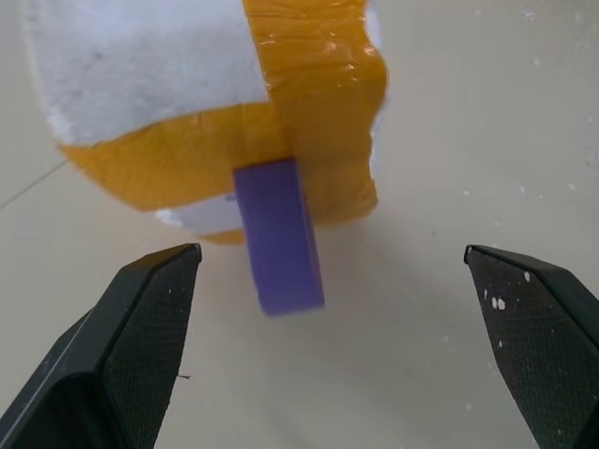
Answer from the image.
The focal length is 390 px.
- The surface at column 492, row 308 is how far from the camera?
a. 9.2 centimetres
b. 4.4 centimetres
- a.
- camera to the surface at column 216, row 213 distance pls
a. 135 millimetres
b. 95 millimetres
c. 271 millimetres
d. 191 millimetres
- a.
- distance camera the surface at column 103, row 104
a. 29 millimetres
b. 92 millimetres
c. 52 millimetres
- b.
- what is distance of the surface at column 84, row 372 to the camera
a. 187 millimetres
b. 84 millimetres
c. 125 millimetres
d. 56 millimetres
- d.
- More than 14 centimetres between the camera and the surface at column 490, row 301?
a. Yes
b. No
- b.
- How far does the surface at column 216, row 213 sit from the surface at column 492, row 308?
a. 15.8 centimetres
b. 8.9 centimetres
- b.
